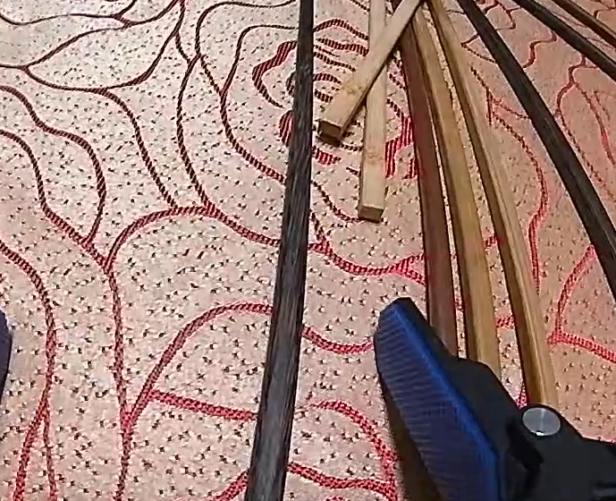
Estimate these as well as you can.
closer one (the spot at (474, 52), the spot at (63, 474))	the spot at (63, 474)
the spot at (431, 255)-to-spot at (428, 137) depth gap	1.0 in
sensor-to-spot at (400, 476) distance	4.4 in
